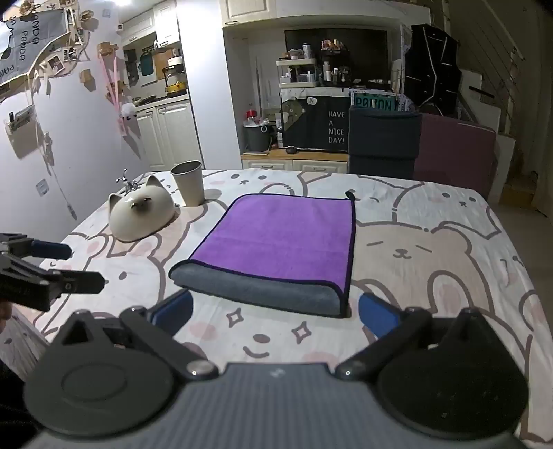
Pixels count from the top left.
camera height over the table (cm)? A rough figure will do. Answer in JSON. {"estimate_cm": 32}
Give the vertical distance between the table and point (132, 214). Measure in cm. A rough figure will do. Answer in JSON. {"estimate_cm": 7}
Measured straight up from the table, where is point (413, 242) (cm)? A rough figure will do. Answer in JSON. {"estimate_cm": 0}
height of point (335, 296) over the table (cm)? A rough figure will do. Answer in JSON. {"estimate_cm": 2}
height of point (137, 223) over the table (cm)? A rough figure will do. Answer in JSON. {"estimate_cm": 4}
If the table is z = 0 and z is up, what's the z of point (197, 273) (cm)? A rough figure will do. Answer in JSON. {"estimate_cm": 2}
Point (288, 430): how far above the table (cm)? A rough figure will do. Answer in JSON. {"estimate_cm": 27}
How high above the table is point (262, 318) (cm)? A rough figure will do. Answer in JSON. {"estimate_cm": 0}
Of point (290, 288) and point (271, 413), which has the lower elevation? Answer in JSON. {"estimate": "point (290, 288)"}
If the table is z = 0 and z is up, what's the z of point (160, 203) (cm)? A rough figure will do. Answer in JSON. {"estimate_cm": 5}
